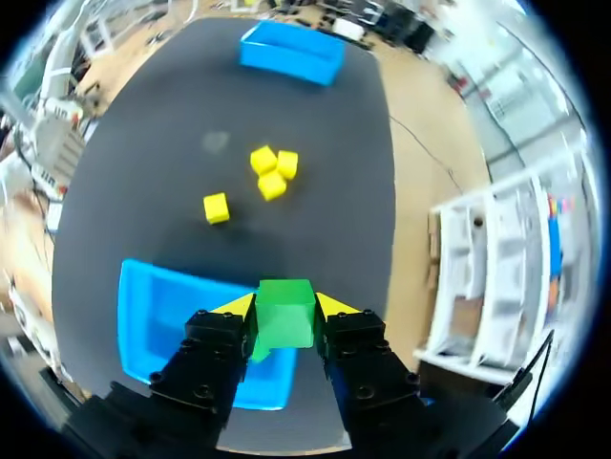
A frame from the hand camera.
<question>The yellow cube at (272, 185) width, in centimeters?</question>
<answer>About 3.7 cm</answer>
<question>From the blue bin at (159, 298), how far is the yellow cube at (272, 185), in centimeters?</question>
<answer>About 24.3 cm</answer>
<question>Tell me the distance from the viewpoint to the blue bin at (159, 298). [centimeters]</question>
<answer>About 24.0 cm</answer>
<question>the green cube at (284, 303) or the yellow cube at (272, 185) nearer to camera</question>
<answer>The green cube</answer>
